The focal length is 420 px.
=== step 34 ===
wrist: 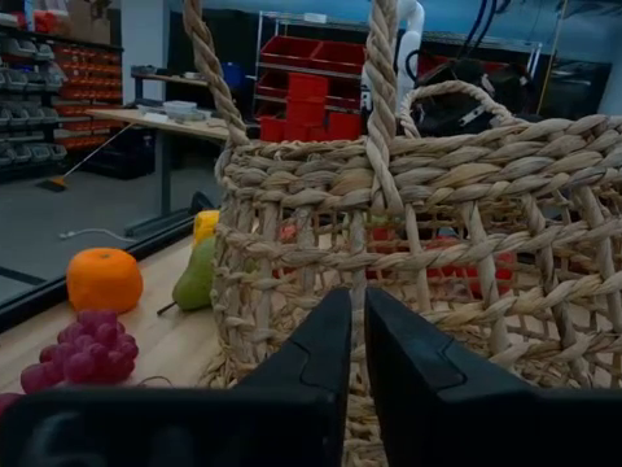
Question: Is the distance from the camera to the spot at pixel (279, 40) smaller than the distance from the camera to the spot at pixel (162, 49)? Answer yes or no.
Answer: yes

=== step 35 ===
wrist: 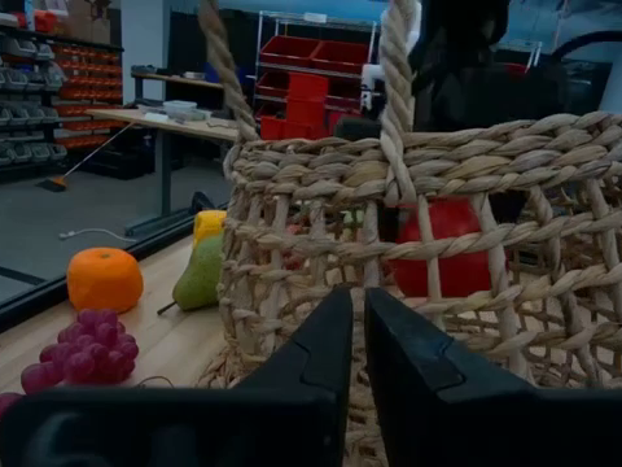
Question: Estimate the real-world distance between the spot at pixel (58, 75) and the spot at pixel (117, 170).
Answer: 0.98 m

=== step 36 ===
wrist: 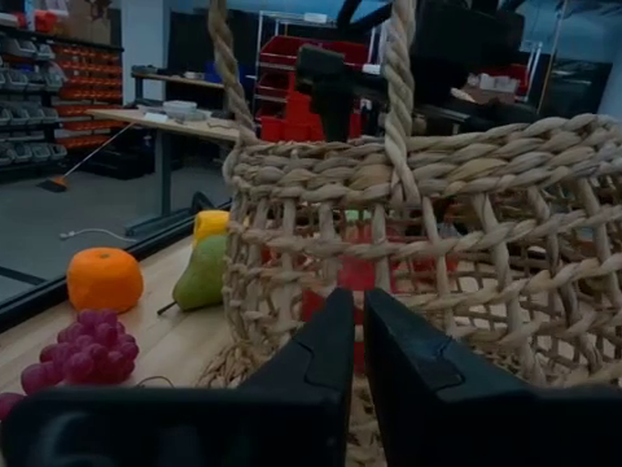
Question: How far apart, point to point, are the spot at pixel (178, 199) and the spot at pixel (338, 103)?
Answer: 3.09 m

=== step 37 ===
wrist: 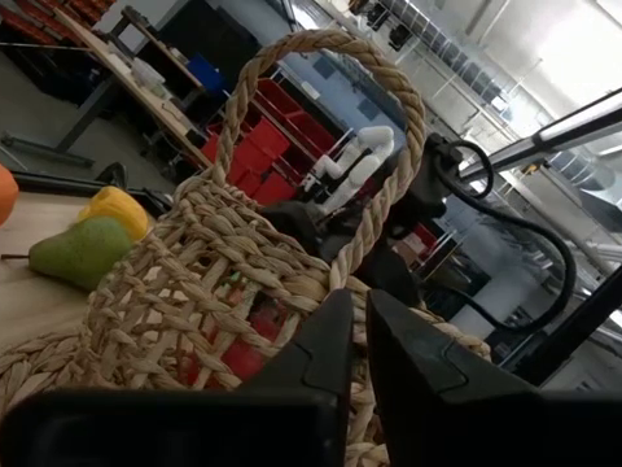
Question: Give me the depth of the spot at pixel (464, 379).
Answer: 0.06 m

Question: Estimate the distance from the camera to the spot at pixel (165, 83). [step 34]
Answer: 3.65 m

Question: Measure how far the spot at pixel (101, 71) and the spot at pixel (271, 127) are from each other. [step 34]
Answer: 2.36 m

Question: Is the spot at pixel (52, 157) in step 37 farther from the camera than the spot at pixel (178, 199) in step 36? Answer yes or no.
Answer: no

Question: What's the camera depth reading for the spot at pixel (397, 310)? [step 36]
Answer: 0.09 m

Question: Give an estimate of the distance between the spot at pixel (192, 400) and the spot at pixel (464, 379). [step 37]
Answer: 0.04 m

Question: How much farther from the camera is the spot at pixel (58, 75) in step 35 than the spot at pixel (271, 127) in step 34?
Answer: 1.22 m

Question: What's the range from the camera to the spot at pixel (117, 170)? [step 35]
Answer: 3.56 m

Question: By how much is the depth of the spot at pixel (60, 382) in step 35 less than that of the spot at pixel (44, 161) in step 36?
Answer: 3.23 m

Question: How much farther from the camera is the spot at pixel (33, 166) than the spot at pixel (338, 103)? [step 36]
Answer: 3.18 m

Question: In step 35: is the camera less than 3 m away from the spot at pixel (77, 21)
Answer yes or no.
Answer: no

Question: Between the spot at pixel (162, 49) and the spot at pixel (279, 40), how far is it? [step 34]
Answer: 1.26 m

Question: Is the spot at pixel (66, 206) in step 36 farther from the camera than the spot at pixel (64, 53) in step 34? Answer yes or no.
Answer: no

